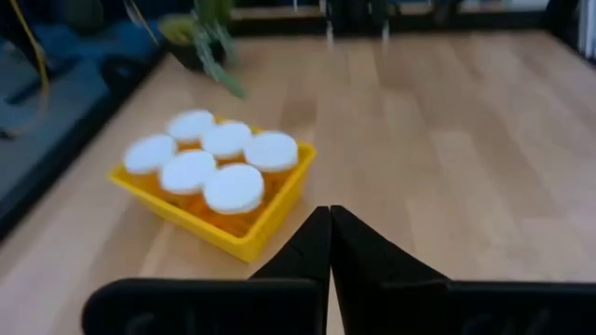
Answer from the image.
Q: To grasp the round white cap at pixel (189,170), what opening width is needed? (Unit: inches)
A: I'd put it at 1.7 inches.
